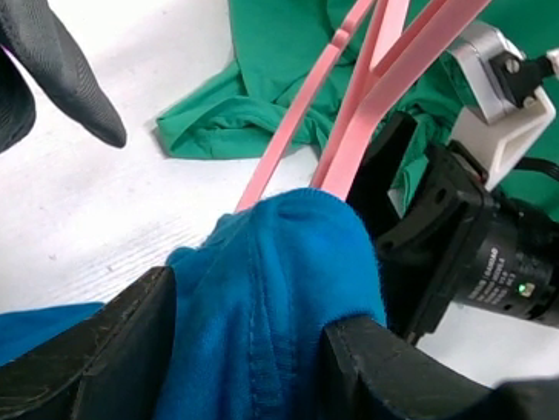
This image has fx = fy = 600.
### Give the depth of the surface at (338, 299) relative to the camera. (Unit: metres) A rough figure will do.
0.11m.

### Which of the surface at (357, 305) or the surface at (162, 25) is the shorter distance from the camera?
The surface at (357, 305).

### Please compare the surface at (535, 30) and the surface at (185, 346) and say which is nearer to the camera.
The surface at (185, 346).

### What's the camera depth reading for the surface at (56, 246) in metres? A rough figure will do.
0.43m.

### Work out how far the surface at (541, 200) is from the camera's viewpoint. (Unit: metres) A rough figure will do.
0.52m.

